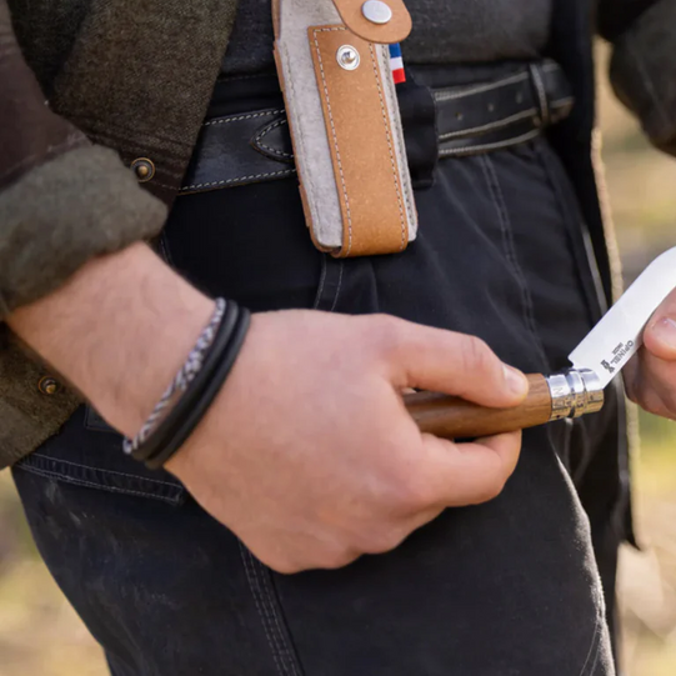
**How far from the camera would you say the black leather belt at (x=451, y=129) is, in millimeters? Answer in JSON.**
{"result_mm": 725}

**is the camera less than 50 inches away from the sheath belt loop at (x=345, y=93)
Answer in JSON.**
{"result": true}

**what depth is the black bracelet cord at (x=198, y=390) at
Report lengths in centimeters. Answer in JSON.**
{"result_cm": 57.3}

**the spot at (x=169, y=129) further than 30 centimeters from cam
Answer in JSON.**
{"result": true}

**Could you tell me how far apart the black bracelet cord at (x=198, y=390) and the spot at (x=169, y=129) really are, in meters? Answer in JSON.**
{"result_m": 0.133}

